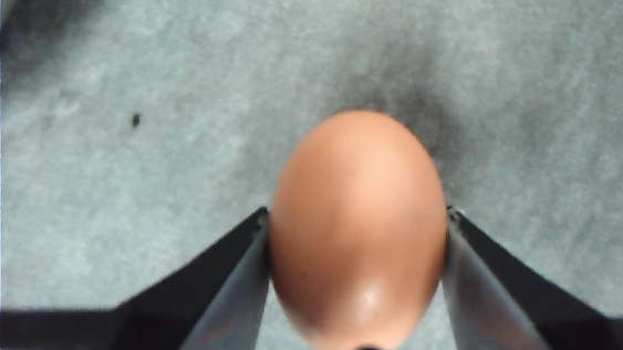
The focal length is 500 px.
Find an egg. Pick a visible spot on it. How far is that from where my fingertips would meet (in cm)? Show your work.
Where the fingertips would meet: at (362, 219), depth ≈ 13.4 cm
Egg: at (357, 225), depth ≈ 10.1 cm
Forward = object depth − fingertip depth = 10.1 − 13.4 = -3.3 cm
Right of the fingertips ≈ -0.1 cm
Down from the fingertips ≈ -0.5 cm
Total distance = √(forward² + right² + down²) = √((-3.3)² + (-0.1)² + (-0.5)²) = 3.3 cm
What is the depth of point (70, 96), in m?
0.15
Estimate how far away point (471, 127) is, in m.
0.14
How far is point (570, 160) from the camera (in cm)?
13.8
